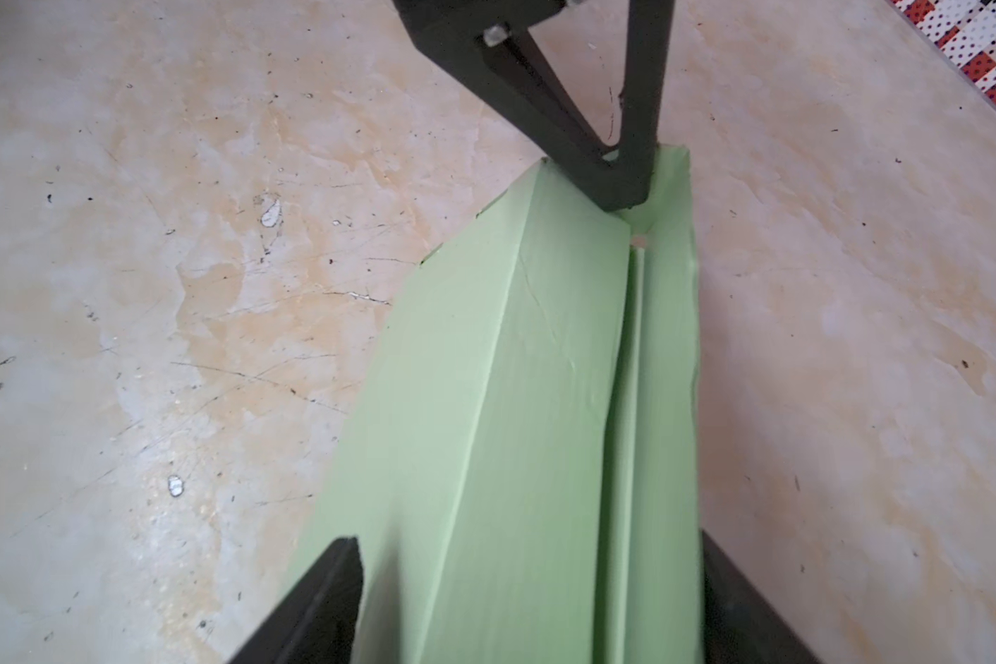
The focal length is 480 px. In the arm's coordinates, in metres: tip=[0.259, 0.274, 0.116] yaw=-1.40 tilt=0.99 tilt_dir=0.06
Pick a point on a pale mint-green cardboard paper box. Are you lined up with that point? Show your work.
Pale mint-green cardboard paper box: pixel (520, 433)
Going straight down, the gripper lands at: (505, 566)
Offset right in the image ≈ 0.002 m
Offset up in the image ≈ 0.024 m
Image right, in the arm's axes = (cos(yaw), sin(yaw)) = (cos(-1.40), sin(-1.40)) = (0.170, -0.985)
Image up, in the arm's axes = (-sin(yaw), cos(yaw)) = (0.985, 0.170)
Move = offset right * image right + offset up * image up = 0.002 * (0.170, -0.985) + 0.024 * (0.985, 0.170) = (0.024, 0.002) m
Target = tip + move = (0.259, 0.274) + (0.024, 0.002) = (0.283, 0.276) m
Distance to move = sqrt(0.024^2 + 0.002^2) = 0.024 m
Lined up (within 0.02 m)? 0.024 >= 0.02, so no
